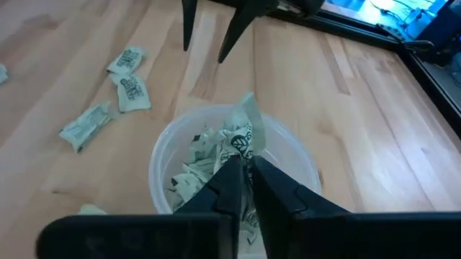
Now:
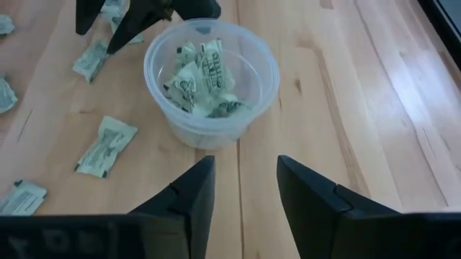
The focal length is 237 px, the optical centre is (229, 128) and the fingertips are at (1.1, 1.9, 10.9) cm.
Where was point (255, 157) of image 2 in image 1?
out of view
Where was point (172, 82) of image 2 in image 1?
[183, 176]
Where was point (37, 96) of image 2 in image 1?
[5, 166]
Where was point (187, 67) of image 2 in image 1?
[203, 159]
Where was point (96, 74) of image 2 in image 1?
[87, 143]
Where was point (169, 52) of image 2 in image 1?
[185, 139]
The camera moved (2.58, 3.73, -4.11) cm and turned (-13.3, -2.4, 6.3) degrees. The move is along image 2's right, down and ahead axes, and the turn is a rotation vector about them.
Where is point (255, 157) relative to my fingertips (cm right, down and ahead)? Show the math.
Match in image 1: out of view, so can't triangulate
Depth ≈ 24.7 cm
Right of the camera = (x − centre x) × depth ÷ focal length = (255 − 229) × 24.7 ÷ 237 = 2.7 cm
Down from the camera = (y − centre y) × depth ÷ focal length = (157 − 128) × 24.7 ÷ 237 = 3.0 cm
Offset = (right, down, depth) − fingertips = (2.7, 3.0, 24.7) − (1.1, 1.9, 10.9) = (1.6, 1.1, 13.8) cm
Between the fingers? no
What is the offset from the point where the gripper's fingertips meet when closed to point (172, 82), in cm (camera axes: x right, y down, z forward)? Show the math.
Match in image 1: (183, 176)
Lens distortion: small
With the camera's turn undone = (183, 176) rotated by (13.3, 2.4, -6.3) degrees = (197, 124)
Shift in y = 124 − 82 = 42 px
Pixels from centre = 124 − 128 = -4 px
Depth = (focal length × move down − pixels from centre × move ahead) ÷ shift = (237 × 3.73 − (-4) × (-4.11)) ÷ 42 = (884.01 − 16.44) ÷ 42 = 867.57 ÷ 42 = 20.7 cm
Right of the camera = (x − centre x) × depth ÷ focal length = (172 − 229) × 20.7 ÷ 237 = -5.0 cm
Down from the camera = (y − centre y) × depth ÷ focal length = (82 − 128) × 20.7 ÷ 237 = -4.0 cm
Offset = (right, down, depth) − fingertips = (-5.0, -4.0, 20.7) − (1.1, 1.9, 10.9) = (-6.1, -5.9, 9.8) cm
Between the fingers? no
